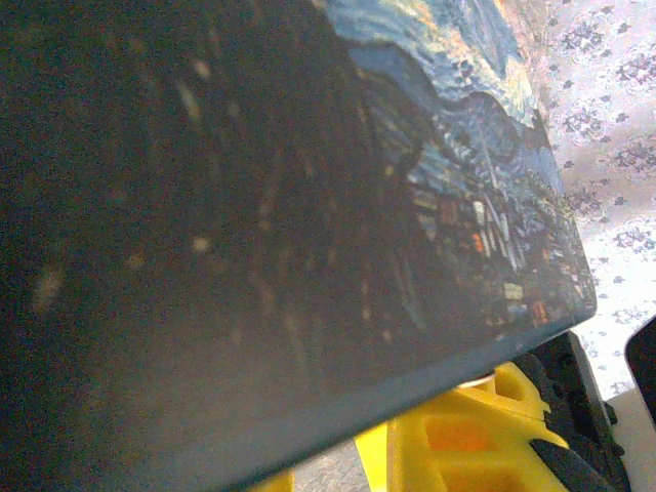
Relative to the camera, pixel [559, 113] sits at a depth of 24 inches.
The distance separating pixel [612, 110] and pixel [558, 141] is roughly 3 inches.
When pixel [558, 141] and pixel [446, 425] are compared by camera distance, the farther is pixel [558, 141].
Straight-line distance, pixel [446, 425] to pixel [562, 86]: 26 inches.
